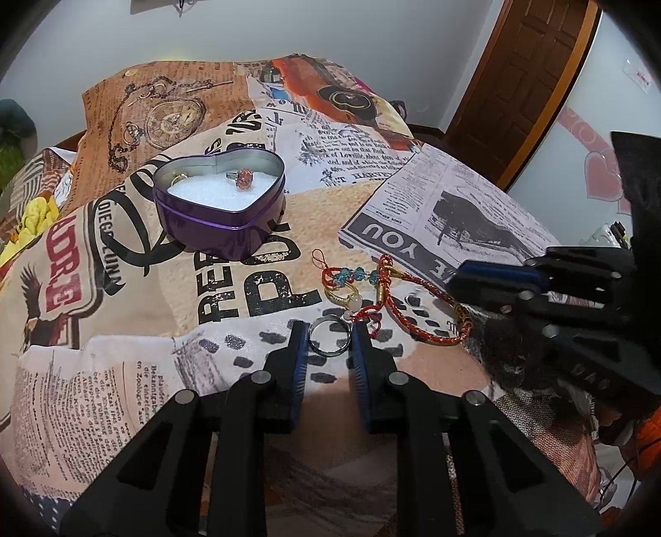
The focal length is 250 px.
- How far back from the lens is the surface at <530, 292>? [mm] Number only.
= 98
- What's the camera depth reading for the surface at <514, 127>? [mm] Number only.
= 1249
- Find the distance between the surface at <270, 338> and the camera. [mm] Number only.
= 117
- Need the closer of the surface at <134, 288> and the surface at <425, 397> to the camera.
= surface at <425, 397>
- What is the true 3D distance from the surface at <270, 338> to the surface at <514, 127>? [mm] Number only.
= 2016
